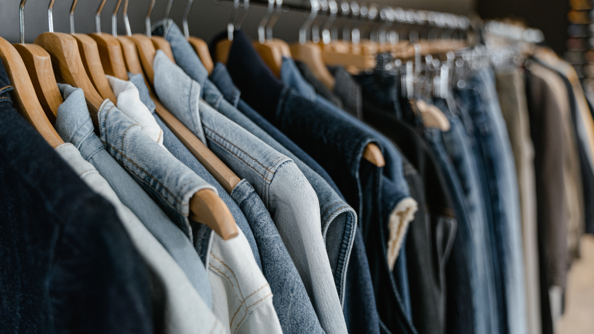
1. Is the camera more than 20 cm away from the wooden hanger @ [41, 78]?
Yes
2. Can you tell how far the point at [255, 157] is from the camera (centimeters)?
38.3
3. 33 cm — is the point at [71, 71] closer than that to the camera?
No
4. Which would the camera see as farther away: the light wash denim jacket @ [322, 189] or the point at [102, 232]?
light wash denim jacket @ [322, 189]
